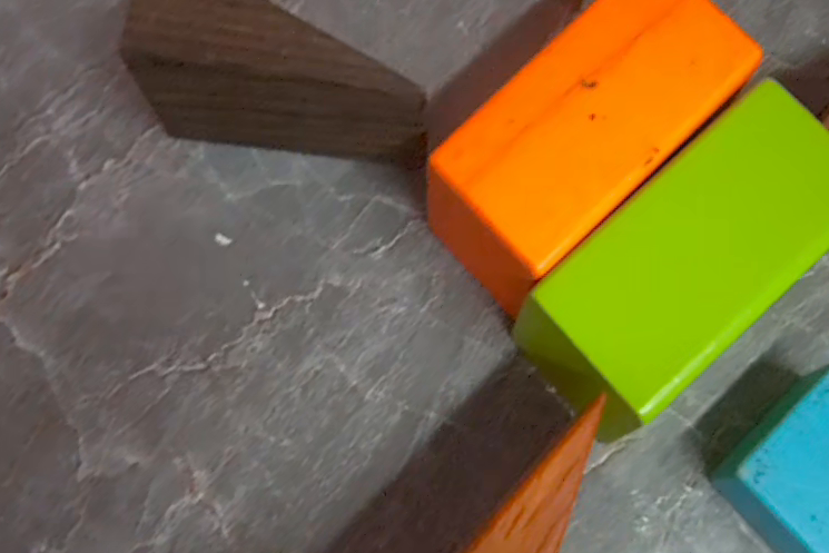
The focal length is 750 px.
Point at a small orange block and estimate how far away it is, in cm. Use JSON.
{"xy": [639, 71], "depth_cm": 13.9}
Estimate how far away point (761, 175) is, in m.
0.14
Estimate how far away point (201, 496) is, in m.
0.16
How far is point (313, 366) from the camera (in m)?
0.16
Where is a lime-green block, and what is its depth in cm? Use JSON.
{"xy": [706, 247], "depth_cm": 13.4}
